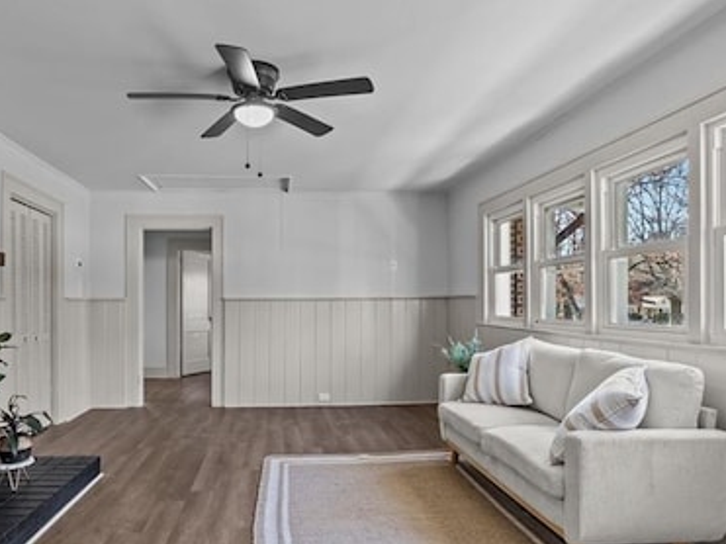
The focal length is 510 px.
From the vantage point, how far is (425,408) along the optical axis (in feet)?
18.9

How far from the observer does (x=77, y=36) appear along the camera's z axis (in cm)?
236

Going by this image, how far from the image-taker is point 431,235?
20.4 ft

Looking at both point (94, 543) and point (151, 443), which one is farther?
point (151, 443)

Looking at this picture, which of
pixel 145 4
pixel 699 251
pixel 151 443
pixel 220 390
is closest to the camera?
pixel 145 4

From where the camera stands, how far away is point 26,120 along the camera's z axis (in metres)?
3.36

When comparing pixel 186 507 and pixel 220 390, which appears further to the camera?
pixel 220 390

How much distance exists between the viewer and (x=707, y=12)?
253 cm

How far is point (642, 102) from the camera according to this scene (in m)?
3.06

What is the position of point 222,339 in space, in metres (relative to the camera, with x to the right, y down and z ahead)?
(-1.62, 0.78, 5.63)

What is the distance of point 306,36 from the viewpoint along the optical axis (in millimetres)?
2501

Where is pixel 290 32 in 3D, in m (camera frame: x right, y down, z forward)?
(-0.36, -1.11, 2.46)

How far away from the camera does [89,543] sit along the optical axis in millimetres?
2249

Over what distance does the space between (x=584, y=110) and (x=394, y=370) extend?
3375mm

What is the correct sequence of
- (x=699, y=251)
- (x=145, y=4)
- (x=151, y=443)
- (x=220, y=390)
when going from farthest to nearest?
(x=220, y=390), (x=151, y=443), (x=699, y=251), (x=145, y=4)

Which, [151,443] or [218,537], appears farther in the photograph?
[151,443]

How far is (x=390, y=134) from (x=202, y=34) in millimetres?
1879

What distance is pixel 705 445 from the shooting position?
2218 mm

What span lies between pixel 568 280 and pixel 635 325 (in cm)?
88

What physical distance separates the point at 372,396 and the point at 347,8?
14.4ft

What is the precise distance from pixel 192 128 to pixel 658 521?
138 inches

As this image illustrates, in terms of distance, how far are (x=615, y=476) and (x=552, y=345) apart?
1561 mm

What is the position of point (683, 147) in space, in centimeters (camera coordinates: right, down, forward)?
(160, -61, 288)
